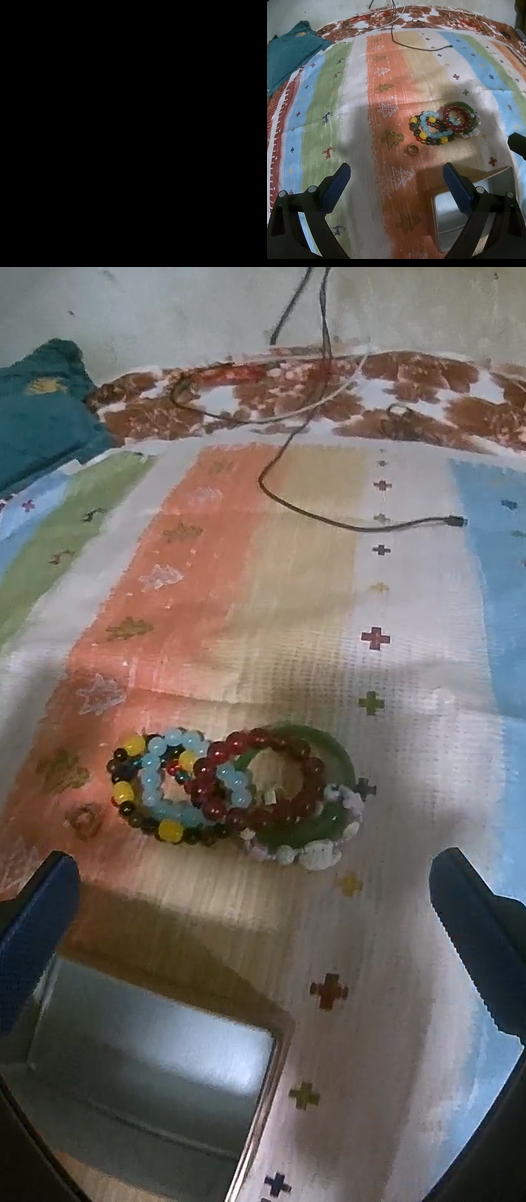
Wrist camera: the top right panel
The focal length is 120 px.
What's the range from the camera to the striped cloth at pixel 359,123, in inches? About 9.5in from the camera.
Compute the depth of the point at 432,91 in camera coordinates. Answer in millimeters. Looks like 264mm.
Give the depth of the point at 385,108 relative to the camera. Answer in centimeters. Estimated at 25.3cm.
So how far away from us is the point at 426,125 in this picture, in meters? Roughly 0.228m from the viewpoint.
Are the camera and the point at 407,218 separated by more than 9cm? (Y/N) Y.
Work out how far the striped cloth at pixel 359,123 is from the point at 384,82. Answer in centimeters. I'd say 12.3cm.
